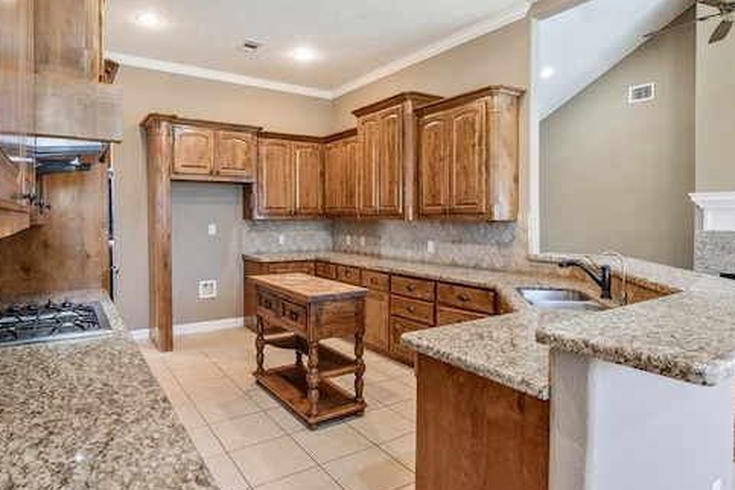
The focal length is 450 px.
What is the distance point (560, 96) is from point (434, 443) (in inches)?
278

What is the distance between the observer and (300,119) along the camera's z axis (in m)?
5.81

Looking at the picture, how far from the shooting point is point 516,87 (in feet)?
12.1

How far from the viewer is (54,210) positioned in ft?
8.43

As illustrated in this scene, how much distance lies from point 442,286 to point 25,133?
3217 mm

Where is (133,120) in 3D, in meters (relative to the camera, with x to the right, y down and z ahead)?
(-2.53, -1.34, 4.60)

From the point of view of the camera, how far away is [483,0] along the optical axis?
3480mm

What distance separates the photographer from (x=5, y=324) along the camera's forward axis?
1.78 m

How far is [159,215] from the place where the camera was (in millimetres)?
4363

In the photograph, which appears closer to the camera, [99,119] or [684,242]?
[99,119]

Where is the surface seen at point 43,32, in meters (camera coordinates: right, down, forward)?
(-1.02, -0.67, 1.30)

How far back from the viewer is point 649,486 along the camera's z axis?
139 cm

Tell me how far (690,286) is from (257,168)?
14.0 ft

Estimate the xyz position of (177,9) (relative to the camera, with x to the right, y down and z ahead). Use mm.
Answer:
(-1560, -1926, 3454)

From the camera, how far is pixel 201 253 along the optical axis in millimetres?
5153

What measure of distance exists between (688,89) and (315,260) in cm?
563

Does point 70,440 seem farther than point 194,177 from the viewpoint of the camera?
No

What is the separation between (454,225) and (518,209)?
0.74 meters

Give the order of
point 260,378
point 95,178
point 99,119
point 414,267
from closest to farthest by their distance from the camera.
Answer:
point 99,119
point 95,178
point 260,378
point 414,267

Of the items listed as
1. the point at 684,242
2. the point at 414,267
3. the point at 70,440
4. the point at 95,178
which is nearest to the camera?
the point at 70,440

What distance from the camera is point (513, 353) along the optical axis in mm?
1458

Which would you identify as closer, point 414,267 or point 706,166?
point 414,267

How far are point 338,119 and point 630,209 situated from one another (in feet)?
15.3
